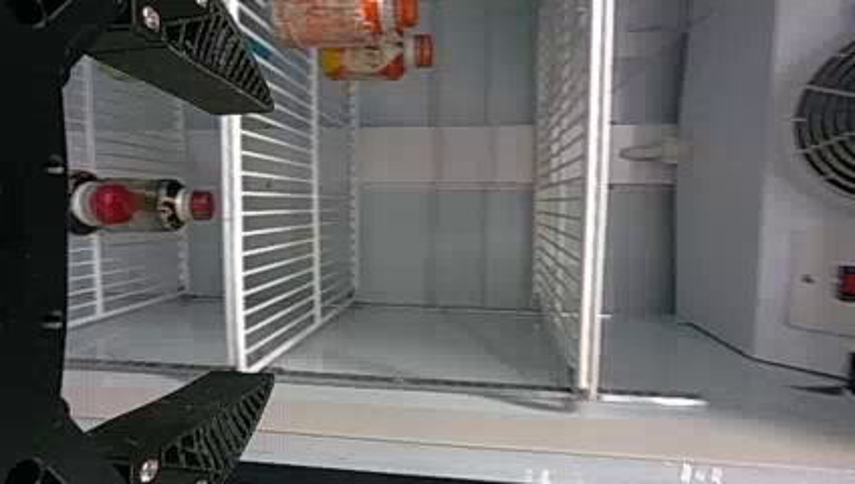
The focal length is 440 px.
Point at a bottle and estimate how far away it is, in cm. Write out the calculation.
Position in the image: (382, 63)
Endpoints: (321, 56), (432, 56)
Apparent size = 432 - 321 = 111 px
Actual size ≈ 12.9 cm
Depth = focal length · actual size / apparent size = 440 · 12.9 / 111 = 51.1 cm
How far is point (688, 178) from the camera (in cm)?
58.0
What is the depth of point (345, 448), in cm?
28.9
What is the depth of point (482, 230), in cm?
67.9
